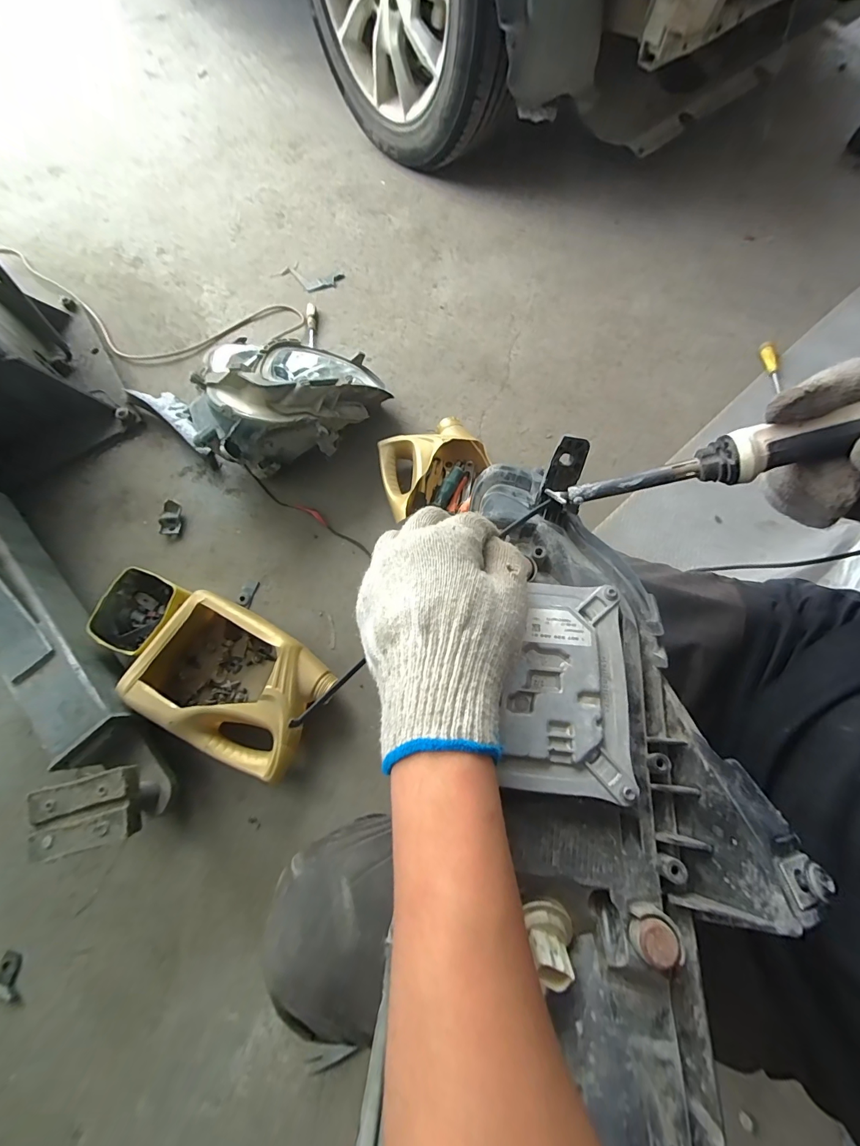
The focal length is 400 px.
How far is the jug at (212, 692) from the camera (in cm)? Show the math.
Endpoints: (133, 661), (294, 759)
Real size ≈ 31.2 cm
Size in pixels = √((294 - 133)² + (759 - 661)²) = 188 px
Depth = focal length × real size / size in pixels = 400 × 31.2 / 188 = 66.4 cm
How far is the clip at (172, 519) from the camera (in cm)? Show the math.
Endpoints: (170, 499), (170, 538)
Real size ≈ 8.0 cm
Size in pixels = 538 - 499 = 39 px
Depth = focal length × real size / size in pixels = 400 × 8.0 / 39 = 82.1 cm
